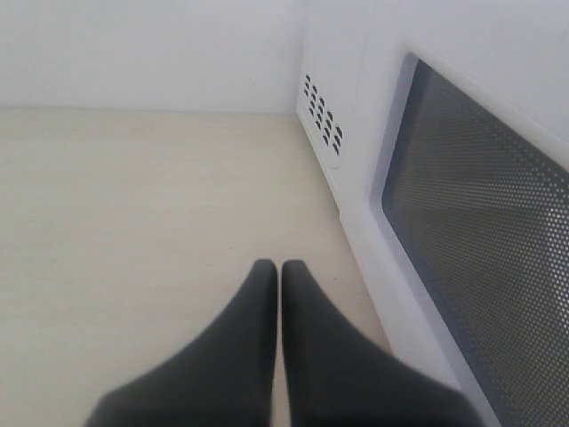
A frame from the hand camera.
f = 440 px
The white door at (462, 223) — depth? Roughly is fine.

Around 24 cm.

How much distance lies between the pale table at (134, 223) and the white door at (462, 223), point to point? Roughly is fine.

31 cm

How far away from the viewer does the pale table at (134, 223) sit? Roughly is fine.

It's roughly 43 cm from the lens.

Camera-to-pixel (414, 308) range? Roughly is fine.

Roughly 27 cm from the viewpoint.

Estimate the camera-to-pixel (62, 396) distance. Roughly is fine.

That's 28 cm.

